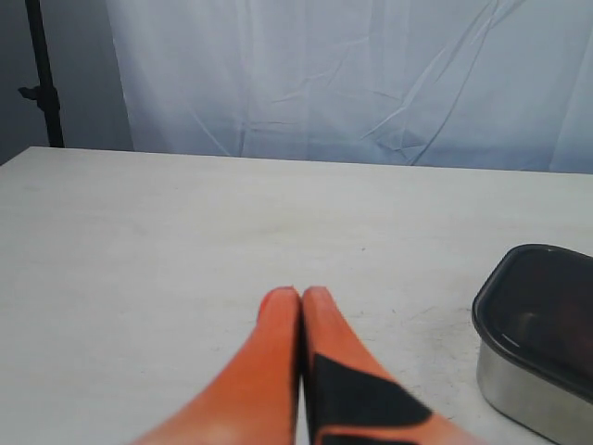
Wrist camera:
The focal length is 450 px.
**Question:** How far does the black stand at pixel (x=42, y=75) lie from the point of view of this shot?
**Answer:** About 69 cm.

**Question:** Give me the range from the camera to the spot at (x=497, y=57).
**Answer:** About 68 cm.

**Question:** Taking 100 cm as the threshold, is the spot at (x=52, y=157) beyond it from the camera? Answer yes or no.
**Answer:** No.

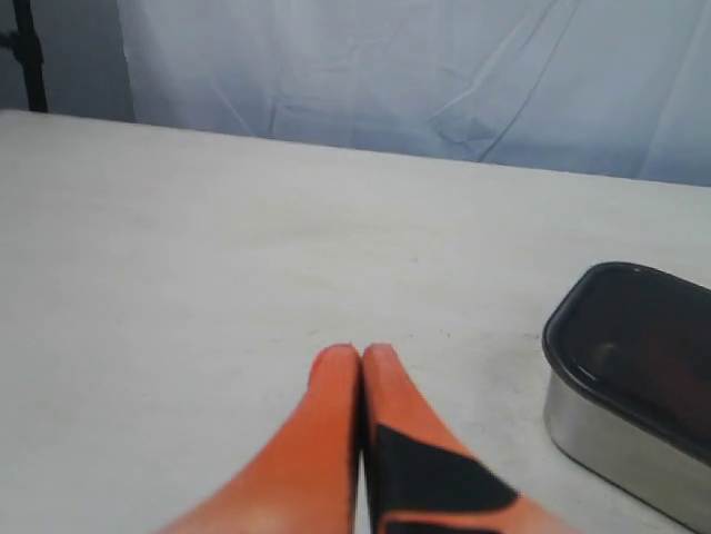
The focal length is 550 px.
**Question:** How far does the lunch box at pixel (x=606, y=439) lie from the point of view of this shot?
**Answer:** About 30 cm.

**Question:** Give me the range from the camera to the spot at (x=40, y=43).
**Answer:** About 69 cm.

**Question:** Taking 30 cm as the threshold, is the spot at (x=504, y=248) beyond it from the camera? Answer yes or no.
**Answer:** Yes.

